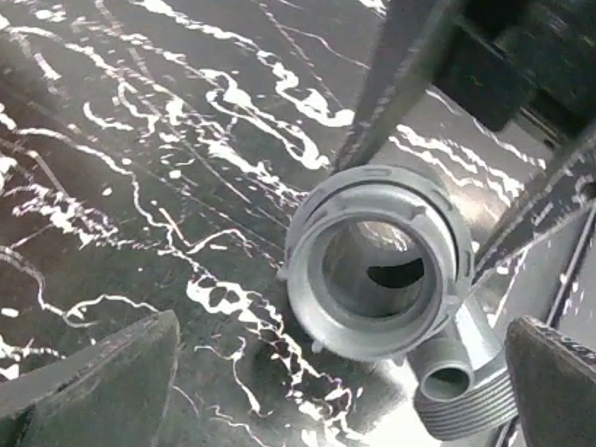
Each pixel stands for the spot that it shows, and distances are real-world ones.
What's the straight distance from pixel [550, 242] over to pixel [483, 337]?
Just about 23.1 cm.
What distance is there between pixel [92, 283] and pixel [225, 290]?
About 8.8 cm.
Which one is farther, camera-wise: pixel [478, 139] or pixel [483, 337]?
Pixel [478, 139] is farther.
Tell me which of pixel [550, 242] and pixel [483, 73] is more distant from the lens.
Pixel [550, 242] is farther.
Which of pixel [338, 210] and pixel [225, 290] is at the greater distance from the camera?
The more distant is pixel [225, 290].
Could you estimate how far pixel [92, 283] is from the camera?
The camera is 39.4 cm from pixel [92, 283].
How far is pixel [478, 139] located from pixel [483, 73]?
Best guess: 25.5 cm.
